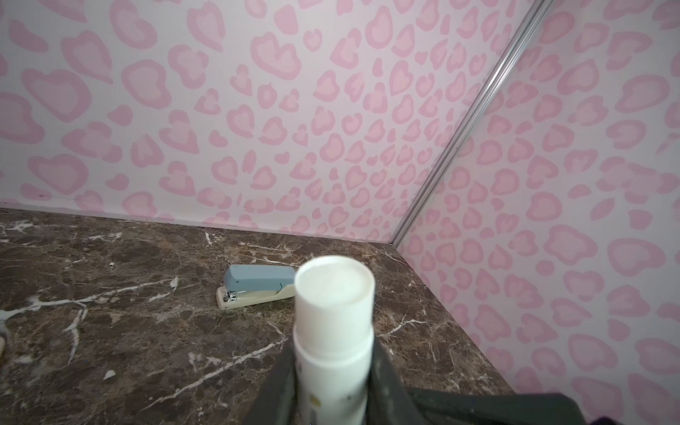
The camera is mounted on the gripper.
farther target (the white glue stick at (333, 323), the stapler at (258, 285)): The stapler
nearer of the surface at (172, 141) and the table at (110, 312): The table at (110, 312)
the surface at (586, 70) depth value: 56.2 centimeters
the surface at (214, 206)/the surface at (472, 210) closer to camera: The surface at (214, 206)
